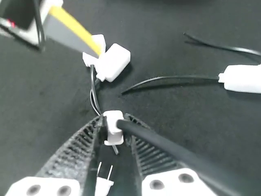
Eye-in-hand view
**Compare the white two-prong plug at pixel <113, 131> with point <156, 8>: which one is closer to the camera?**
The white two-prong plug at pixel <113, 131>.

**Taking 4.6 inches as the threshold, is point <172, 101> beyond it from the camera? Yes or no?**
Yes.

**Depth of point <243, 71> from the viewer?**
8.8 inches.

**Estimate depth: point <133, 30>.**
12.2 inches.

